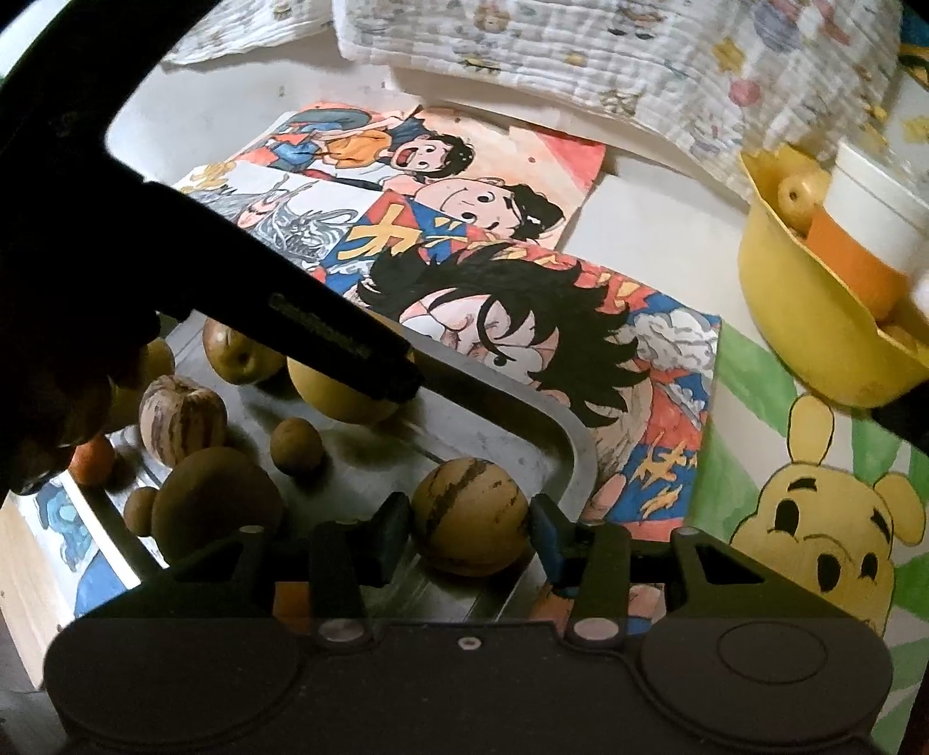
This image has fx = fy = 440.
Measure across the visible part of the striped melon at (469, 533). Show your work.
Real size ≈ 3.9 cm
Edge pixels: (468, 457), (471, 578)
Size in pixels = √((471 − 468)² + (578 − 457)²) = 121 px
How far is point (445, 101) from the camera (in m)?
0.367
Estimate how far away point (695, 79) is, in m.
0.230
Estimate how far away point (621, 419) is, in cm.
22.3
